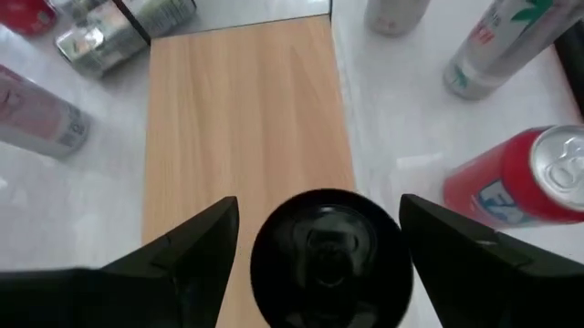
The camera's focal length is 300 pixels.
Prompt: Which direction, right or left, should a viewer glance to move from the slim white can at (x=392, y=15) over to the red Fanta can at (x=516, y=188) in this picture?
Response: right

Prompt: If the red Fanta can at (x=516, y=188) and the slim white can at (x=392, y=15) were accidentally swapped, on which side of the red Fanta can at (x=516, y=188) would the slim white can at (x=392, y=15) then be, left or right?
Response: right

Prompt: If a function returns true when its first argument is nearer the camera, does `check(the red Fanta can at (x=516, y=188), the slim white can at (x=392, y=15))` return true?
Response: yes

